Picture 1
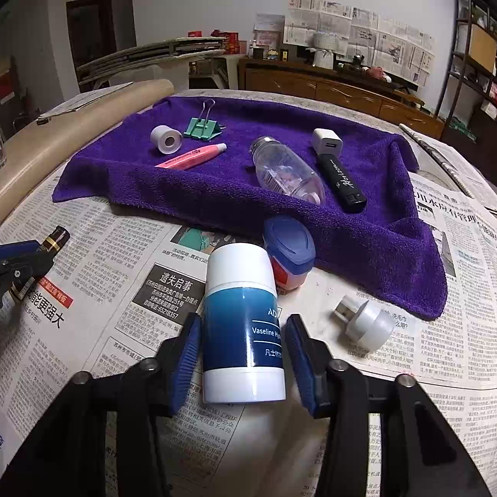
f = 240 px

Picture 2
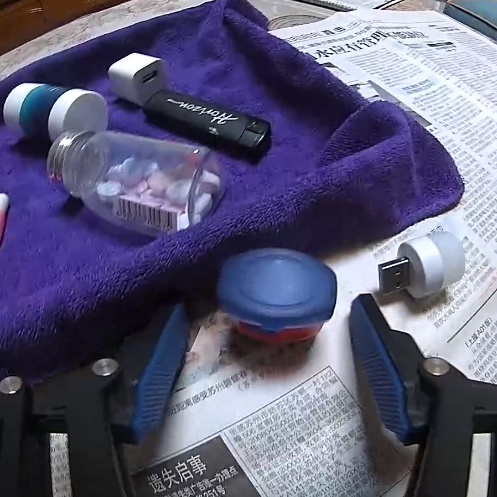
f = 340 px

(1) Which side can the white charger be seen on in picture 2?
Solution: left
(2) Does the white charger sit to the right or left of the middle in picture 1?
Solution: right
